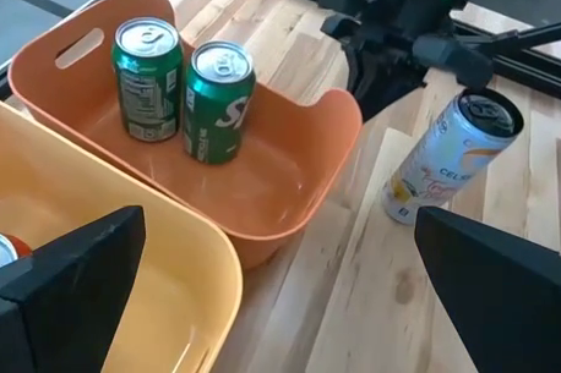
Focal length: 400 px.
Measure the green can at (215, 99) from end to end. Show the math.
Actual size ≈ 12.7 cm
Edges: (201, 160), (230, 41)
Size in the image = √((230 − 201)² + (160 − 41)²) = 122 px
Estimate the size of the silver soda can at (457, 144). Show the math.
Actual size ≈ 15.7 cm
Edges: (388, 214), (505, 97)
Size in the image = √((505 − 388)² + (214 − 97)²) = 165 px
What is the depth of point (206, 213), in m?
0.399
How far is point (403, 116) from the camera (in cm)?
52.6
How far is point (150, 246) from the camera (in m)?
0.331
